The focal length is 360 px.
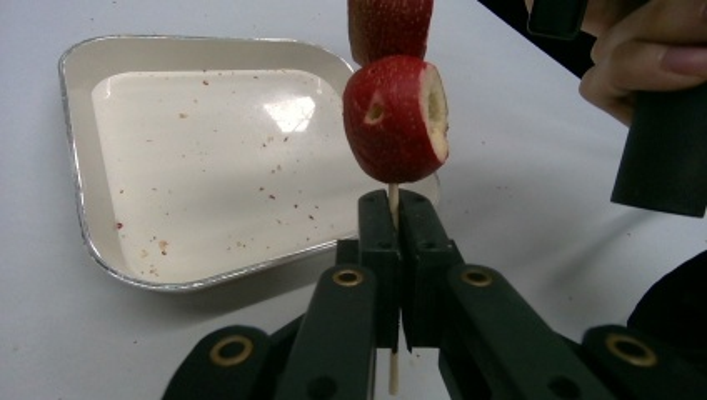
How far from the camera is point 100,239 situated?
12.1cm

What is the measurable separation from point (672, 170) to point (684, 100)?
2.2 centimetres

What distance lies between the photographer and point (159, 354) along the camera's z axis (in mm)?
115

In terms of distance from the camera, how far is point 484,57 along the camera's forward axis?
1.212ft

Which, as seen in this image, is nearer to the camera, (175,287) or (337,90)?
(175,287)

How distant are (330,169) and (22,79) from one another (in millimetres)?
153

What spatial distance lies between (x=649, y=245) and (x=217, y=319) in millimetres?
266

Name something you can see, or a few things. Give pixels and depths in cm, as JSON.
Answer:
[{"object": "thin wooden skewer", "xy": [394, 197], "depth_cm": 9.4}, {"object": "foil tray", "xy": [79, 100], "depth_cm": 16.1}]

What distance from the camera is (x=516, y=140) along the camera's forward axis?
0.275 meters

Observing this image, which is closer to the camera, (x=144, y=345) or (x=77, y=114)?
(x=144, y=345)

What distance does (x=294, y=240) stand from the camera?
154 millimetres

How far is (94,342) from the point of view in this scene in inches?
4.39

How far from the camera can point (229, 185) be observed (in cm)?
16.2

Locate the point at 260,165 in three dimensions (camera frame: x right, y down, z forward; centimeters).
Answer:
(-4.5, -1.7, 17.6)

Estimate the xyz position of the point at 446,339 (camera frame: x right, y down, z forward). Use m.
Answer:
(0.019, 0.028, 0.074)

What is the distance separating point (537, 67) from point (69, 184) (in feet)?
1.406

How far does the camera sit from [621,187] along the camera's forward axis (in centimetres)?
12.6

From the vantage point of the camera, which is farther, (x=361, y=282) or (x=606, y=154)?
(x=606, y=154)
